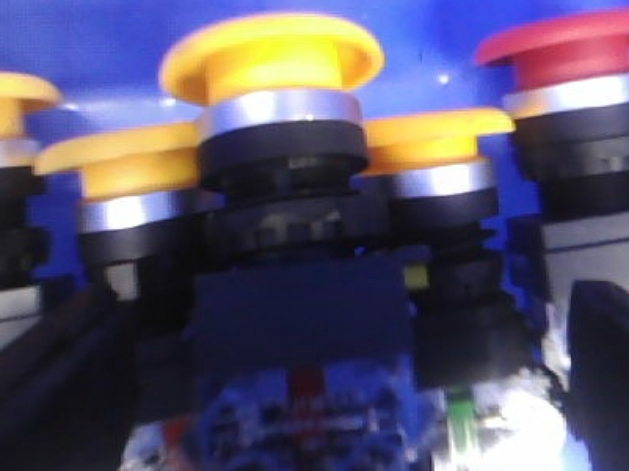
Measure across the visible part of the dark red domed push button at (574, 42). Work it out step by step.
True span ≈ 1.2 cm
Opposite edges: (570, 17), (581, 78)
Span in the image = √((581 − 570)² + (78 − 17)²) = 62 px
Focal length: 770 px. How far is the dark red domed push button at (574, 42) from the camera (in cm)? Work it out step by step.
Distance = focal length × true span ÷ span in the image = 770 × 1.2 ÷ 62 = 14.9 cm
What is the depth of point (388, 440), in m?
0.109
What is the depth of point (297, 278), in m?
0.115
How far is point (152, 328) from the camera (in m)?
0.139
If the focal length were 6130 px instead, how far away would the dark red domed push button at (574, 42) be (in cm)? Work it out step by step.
Distance = focal length × true span ÷ span in the image = 6130 × 1.2 ÷ 62 = 118.6 cm
